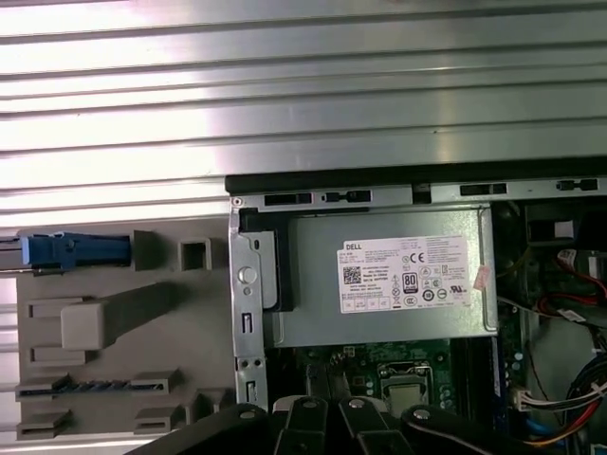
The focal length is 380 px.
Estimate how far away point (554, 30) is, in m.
0.383
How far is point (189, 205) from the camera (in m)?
0.381
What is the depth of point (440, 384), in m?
0.357
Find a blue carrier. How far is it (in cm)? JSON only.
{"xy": [71, 250], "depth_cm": 25.5}
